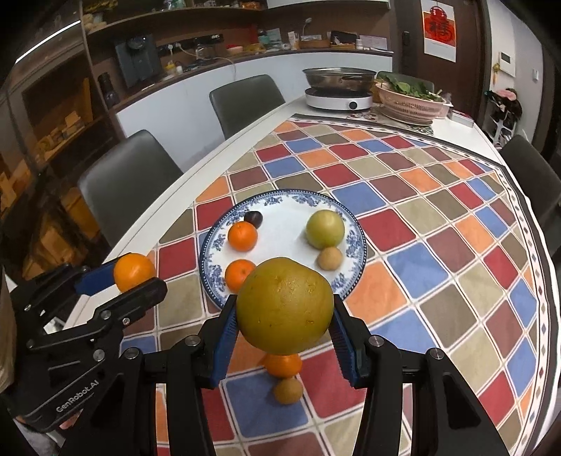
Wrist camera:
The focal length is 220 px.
Distance between the point at (x=312, y=159) and the point at (x=358, y=112) please
A: 4.1 cm
B: 18.7 cm
C: 8.7 cm
D: 40.1 cm
=> D
In terms of depth, which comes first from the camera: the point at (x=358, y=330) or the point at (x=319, y=238)?
A: the point at (x=358, y=330)
B: the point at (x=319, y=238)
=> A
From the camera's point of view, is the point at (x=266, y=248) or the point at (x=146, y=103) farther away?
A: the point at (x=266, y=248)
B: the point at (x=146, y=103)
=> B
From this vantage point, how far off is the point at (x=312, y=159)?
A: 28.2 cm
B: 66.6 cm
C: 43.3 cm
=> C
Distance of the point at (x=358, y=112) from the lens?
A: 114.3 cm
B: 63.2 cm
=> B
What's the depth of the point at (x=378, y=126) in this frame?
A: 52.7 cm
B: 25.7 cm
=> A
